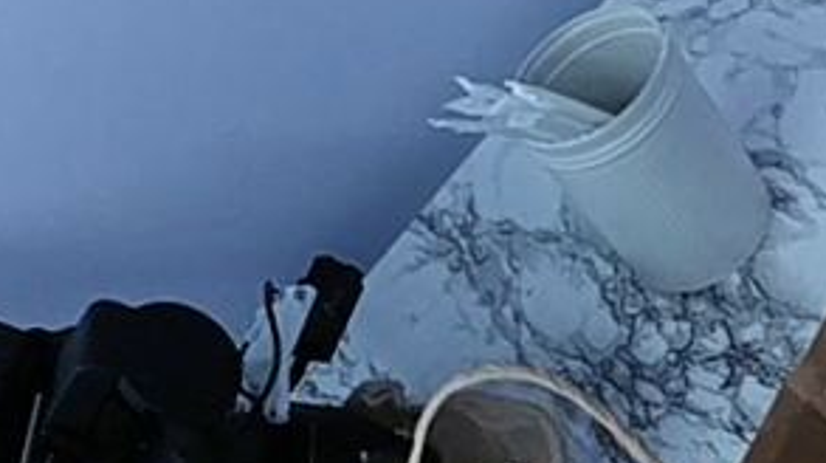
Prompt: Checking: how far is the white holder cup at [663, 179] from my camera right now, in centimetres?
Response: About 54.5 cm.

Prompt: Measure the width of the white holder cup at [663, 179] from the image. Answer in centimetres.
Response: Just about 10.2 cm.

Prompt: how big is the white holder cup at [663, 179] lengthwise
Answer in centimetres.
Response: Probably 18.2 cm.

